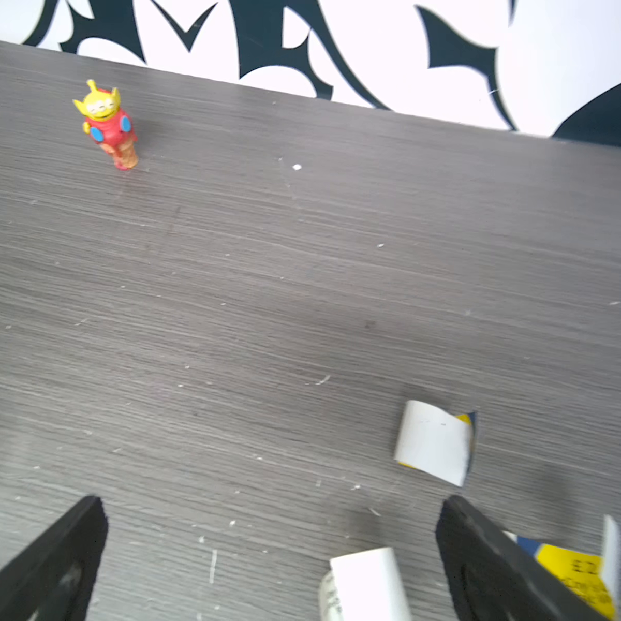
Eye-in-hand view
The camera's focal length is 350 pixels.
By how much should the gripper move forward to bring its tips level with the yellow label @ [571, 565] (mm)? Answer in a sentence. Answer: To be level with the yellow label @ [571, 565], the gripper must still advance 64mm.
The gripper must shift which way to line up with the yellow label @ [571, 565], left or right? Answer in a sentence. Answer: To bring the tool in line with the yellow label @ [571, 565], nudge it right.
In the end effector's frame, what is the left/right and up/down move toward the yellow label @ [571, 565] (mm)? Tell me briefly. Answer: Move the gripper 177mm right and 134mm down.
